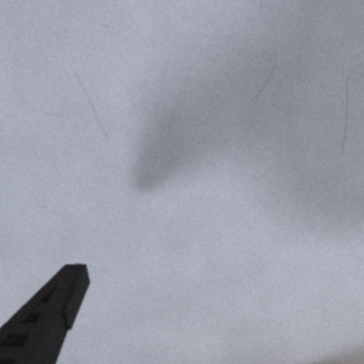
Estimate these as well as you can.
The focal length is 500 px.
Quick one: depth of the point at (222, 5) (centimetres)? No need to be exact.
11 centimetres from the camera.
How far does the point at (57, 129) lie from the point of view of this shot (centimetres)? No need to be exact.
It's 13 centimetres away.
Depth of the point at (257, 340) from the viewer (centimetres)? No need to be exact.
About 15 centimetres.
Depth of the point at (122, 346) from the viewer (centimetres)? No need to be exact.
Somewhere near 16 centimetres.
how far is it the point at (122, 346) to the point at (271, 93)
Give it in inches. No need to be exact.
It comes to 4 inches.
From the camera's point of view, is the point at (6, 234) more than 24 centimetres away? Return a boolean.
False
